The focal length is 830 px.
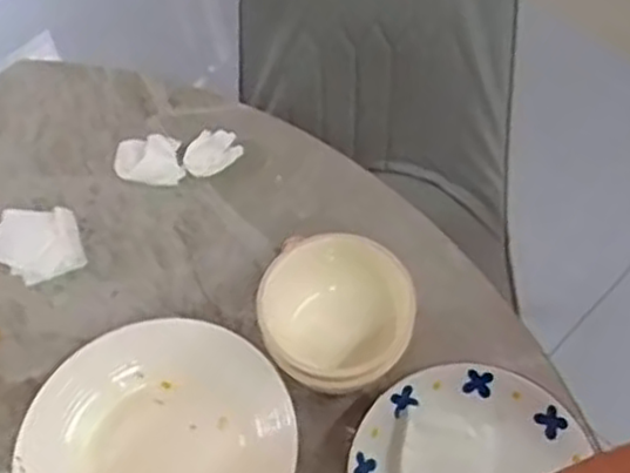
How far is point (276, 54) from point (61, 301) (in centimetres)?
49.7

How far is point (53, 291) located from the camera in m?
0.790

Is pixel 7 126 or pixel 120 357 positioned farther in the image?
pixel 7 126

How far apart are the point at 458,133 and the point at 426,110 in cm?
5.8

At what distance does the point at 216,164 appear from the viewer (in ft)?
2.771

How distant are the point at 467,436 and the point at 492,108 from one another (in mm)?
611

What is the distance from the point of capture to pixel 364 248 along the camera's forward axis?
0.687 metres

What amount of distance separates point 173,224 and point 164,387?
176 mm

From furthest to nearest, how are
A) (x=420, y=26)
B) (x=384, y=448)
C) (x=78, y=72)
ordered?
1. (x=420, y=26)
2. (x=78, y=72)
3. (x=384, y=448)

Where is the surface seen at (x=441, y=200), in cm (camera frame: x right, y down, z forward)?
(18.6, -5.4, 121.2)

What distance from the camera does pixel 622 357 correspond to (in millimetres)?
1893

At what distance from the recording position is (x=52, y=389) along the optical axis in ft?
2.276

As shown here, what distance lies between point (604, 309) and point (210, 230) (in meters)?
1.260

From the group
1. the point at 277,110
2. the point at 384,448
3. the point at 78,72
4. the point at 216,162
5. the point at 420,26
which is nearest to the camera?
the point at 384,448

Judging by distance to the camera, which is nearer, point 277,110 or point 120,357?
point 120,357

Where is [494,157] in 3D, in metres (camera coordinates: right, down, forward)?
(0.259, -0.114, 1.188)

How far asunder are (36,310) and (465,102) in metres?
0.650

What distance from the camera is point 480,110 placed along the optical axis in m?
1.160

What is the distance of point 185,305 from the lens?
778mm

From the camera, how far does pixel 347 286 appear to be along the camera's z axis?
70.1cm

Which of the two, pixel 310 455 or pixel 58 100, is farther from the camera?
pixel 58 100

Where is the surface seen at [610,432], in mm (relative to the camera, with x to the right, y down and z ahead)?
(717, 474, 2008)

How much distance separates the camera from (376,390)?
28.77 inches
